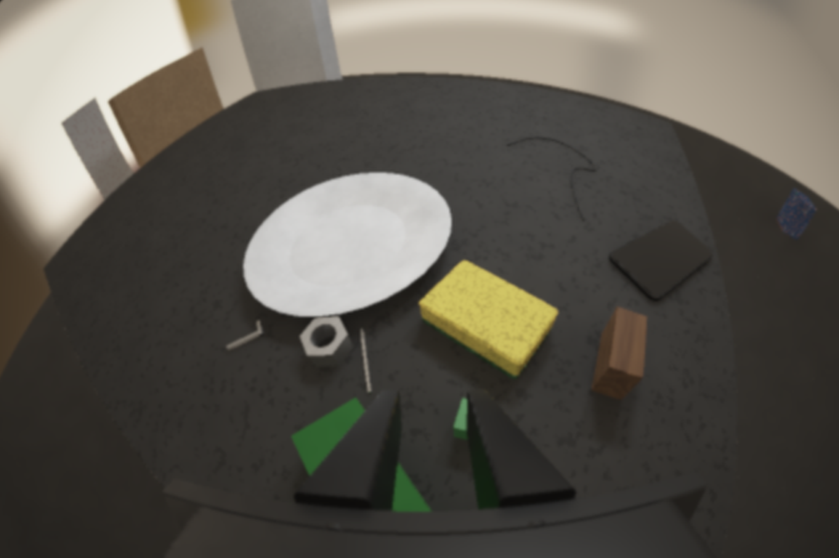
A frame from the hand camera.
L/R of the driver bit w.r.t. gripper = Left.
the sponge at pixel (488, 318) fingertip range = 0.166 m.
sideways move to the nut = Left by 0.099 m.
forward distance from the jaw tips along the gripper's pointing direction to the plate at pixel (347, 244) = 0.280 m.
